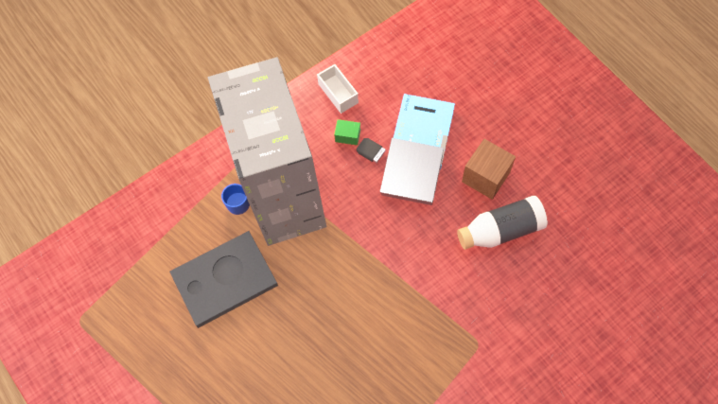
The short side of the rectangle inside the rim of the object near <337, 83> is 3 cm.
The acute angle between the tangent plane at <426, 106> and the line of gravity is 90 deg.
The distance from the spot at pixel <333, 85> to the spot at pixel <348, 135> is 11 cm.
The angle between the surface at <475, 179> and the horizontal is 90 deg.
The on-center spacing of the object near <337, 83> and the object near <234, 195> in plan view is 24 cm.
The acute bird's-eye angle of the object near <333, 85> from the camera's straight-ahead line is 29 deg.
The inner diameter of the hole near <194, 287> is 2 cm.
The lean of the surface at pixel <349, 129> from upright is 90 deg.
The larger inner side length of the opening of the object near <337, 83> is 6 cm.
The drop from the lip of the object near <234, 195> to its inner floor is 3 cm.
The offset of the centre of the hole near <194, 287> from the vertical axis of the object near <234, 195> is 14 cm.
